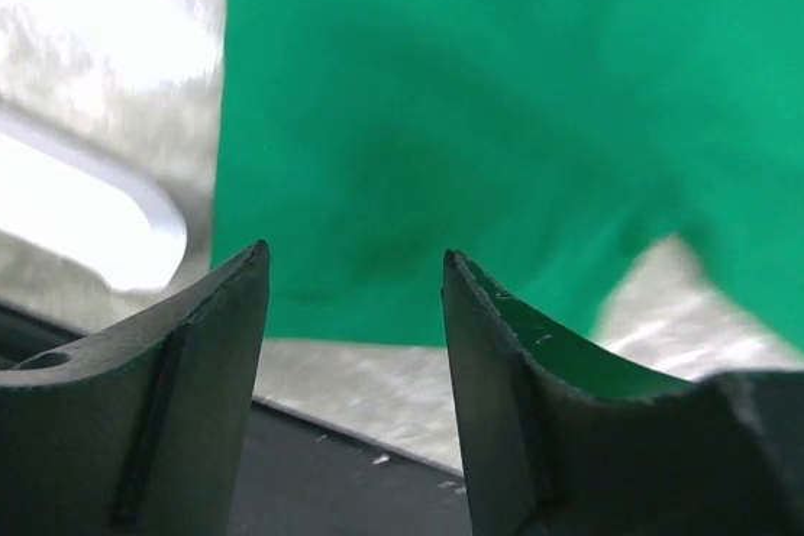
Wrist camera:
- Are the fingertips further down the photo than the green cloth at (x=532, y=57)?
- yes
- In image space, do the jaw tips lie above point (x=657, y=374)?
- yes
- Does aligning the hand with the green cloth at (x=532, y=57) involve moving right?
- yes
